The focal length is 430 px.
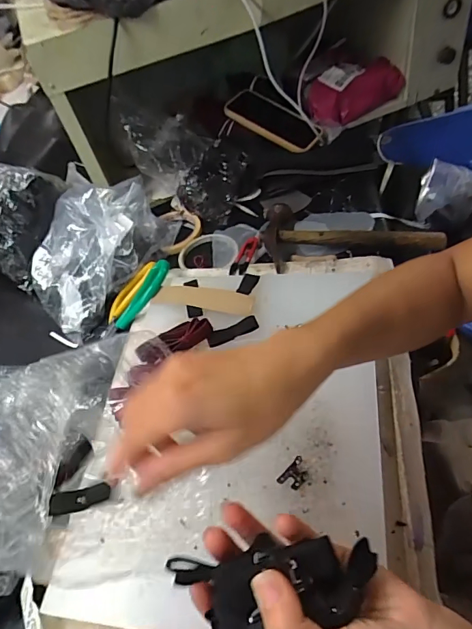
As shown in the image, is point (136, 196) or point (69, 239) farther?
point (136, 196)

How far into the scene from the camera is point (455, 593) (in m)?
0.397

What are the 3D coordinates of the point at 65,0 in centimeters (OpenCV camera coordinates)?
(-21.6, -39.7, 54.6)

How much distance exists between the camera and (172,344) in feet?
1.499

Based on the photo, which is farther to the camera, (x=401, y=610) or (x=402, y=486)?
(x=402, y=486)

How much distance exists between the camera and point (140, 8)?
22.00 inches

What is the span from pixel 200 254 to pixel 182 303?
15.8 cm

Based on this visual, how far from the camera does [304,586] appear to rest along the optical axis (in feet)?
0.752

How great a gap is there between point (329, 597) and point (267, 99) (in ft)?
2.474

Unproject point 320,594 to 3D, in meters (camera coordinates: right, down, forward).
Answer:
(0.045, 0.148, 0.228)

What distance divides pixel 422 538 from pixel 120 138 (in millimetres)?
680

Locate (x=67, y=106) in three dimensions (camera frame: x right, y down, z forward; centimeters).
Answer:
(-22.9, -28.1, 58.5)

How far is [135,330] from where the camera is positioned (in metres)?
0.537

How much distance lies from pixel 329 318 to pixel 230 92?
65.9 centimetres

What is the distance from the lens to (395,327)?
1.040ft

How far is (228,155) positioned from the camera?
2.314 feet

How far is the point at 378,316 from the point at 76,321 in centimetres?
41.6

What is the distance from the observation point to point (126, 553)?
34.8cm

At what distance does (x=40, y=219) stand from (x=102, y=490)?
16.63 inches

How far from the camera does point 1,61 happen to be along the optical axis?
115.7cm

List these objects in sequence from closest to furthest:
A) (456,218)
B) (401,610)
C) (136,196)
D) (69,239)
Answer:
1. (401,610)
2. (69,239)
3. (136,196)
4. (456,218)

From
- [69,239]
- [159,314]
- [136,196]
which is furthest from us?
[136,196]

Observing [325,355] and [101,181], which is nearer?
[325,355]
